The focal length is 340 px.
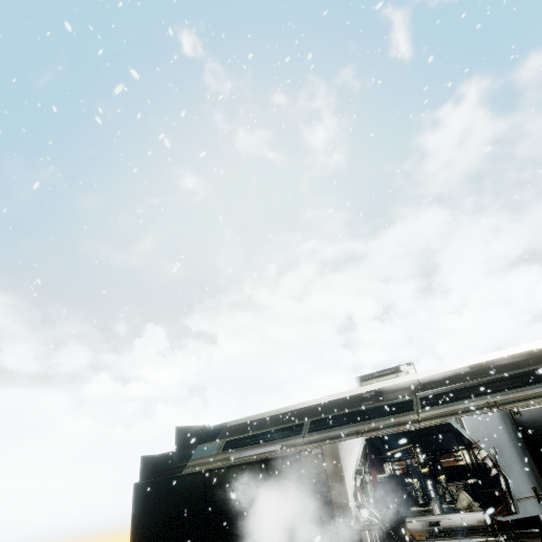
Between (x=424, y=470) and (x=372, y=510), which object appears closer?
(x=372, y=510)

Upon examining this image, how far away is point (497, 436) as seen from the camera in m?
7.28

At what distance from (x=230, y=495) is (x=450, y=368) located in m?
8.24

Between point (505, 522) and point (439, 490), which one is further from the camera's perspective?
point (439, 490)

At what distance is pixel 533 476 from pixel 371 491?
12.2 feet

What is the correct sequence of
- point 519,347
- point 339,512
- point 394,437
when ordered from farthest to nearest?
point 394,437, point 519,347, point 339,512

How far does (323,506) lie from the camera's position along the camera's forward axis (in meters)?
9.14

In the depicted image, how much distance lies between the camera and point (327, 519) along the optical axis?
897cm

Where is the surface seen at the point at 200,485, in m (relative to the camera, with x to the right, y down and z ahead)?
(-2.35, 7.22, 11.20)

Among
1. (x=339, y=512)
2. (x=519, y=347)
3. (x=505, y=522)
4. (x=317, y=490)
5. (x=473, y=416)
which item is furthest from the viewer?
(x=505, y=522)

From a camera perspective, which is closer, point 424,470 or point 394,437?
point 424,470

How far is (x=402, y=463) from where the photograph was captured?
611 inches

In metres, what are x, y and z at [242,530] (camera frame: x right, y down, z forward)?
(-0.84, 7.70, 9.88)

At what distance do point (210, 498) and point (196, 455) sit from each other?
206 cm

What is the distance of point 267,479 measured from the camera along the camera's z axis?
10.0 m

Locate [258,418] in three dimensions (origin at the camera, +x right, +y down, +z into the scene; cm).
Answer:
(-54, 633, 1420)

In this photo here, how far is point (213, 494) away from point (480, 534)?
890cm

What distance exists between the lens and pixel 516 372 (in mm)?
8643

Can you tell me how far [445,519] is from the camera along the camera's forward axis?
1242 cm

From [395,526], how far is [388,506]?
3.08 meters

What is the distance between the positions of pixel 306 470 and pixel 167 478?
5536 millimetres

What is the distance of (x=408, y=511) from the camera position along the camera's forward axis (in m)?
14.6

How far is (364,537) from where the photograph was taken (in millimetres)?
8302
